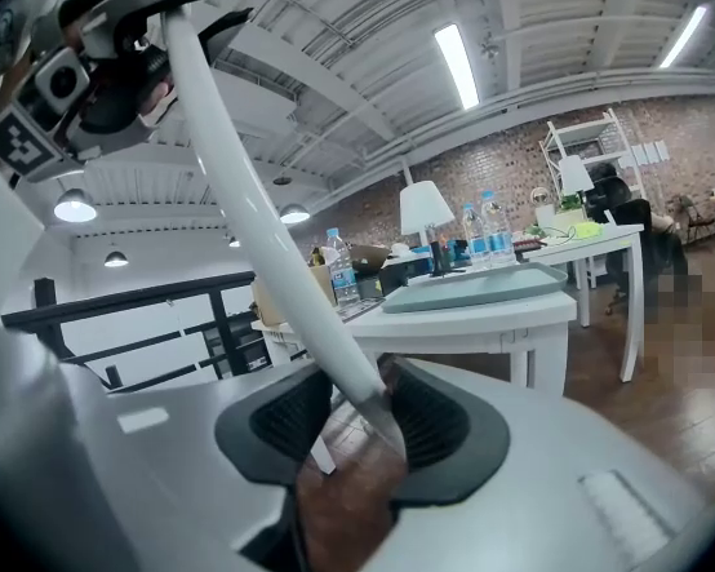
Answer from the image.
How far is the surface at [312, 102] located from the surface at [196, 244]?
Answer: roughly 15.7 ft
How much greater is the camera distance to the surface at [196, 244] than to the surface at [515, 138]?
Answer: roughly 8.4 ft
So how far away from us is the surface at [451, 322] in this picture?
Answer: roughly 0.8 ft
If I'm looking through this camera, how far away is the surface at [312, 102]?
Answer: roughly 5.7 ft
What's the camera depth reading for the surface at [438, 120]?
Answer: roughly 6.6 ft
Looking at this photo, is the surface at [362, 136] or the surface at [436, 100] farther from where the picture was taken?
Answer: the surface at [362, 136]
